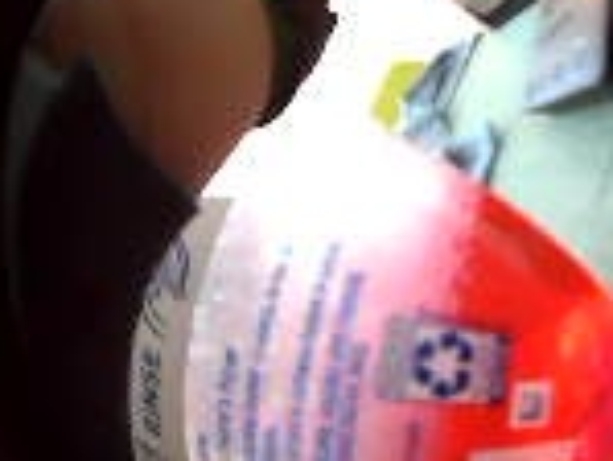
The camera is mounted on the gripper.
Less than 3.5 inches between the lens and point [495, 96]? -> no
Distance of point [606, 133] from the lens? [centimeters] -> 8.6 centimeters
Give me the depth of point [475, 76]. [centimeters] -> 26.9 centimeters
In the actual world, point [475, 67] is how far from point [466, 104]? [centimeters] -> 5.9 centimeters
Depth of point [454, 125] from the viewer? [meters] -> 0.269 meters
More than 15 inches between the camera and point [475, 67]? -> no
